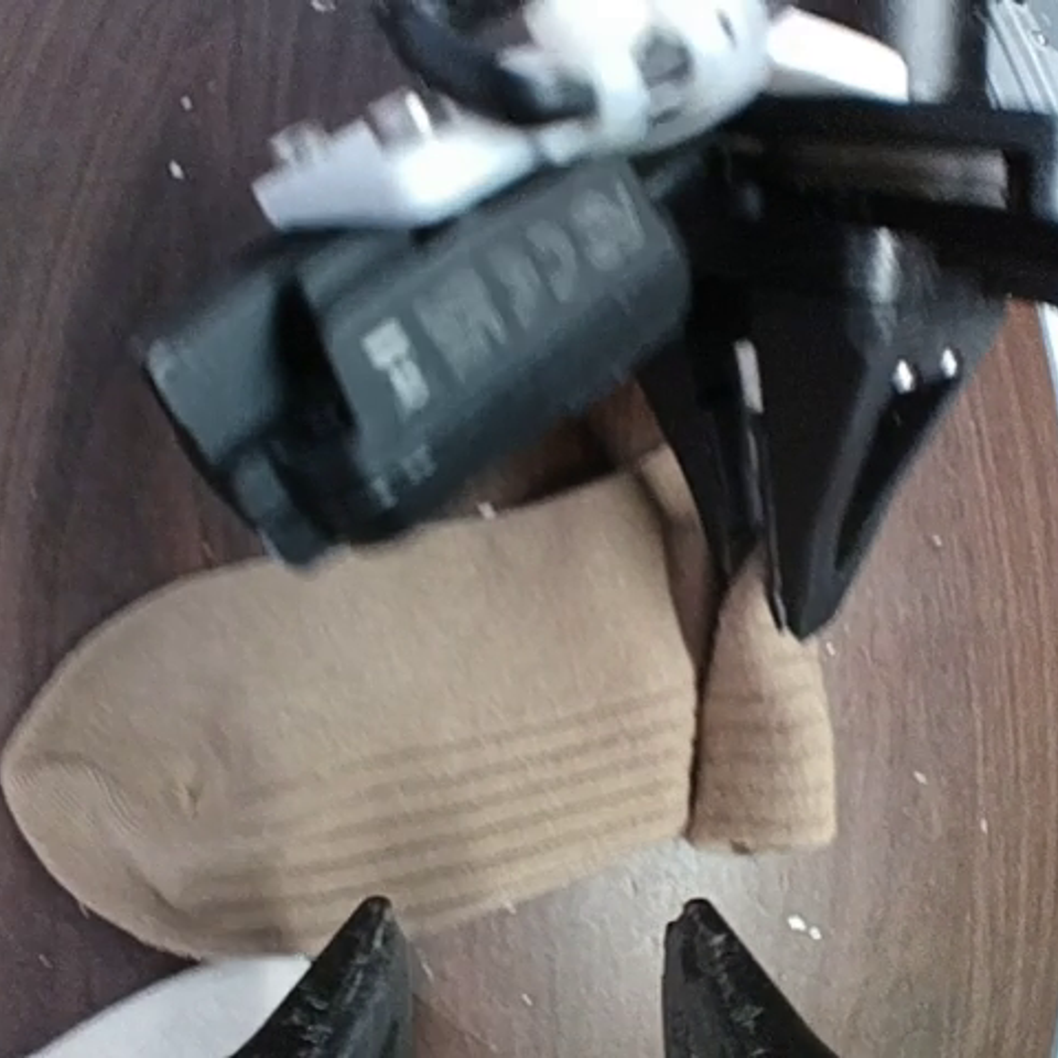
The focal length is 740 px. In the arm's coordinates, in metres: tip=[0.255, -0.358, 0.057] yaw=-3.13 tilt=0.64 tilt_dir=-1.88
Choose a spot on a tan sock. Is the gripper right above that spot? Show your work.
Tan sock: pixel (380, 752)
Where the gripper would land: (485, 866)
Offset right in the picture ≈ -0.021 m
Offset up in the picture ≈ 0.022 m
Picture right, in the arm's axes = (cos(yaw), sin(yaw)) = (cos(-3.13), sin(-3.13)) = (-1.000, -0.012)
Picture up, in the arm's axes = (-sin(yaw), cos(yaw)) = (0.012, -1.000)
Move = offset right * picture right + offset up * picture up = -0.021 * (-1.000, -0.012) + 0.022 * (0.012, -1.000) = (0.021, -0.022) m
Goal = tip + move = (0.255, -0.358) + (0.021, -0.022) = (0.276, -0.380) m
Length of the move = sqrt(0.021^2 + (-0.022)^2) = 0.030 m
Lined up (within 0.02 m)? 0.030 >= 0.02, so no
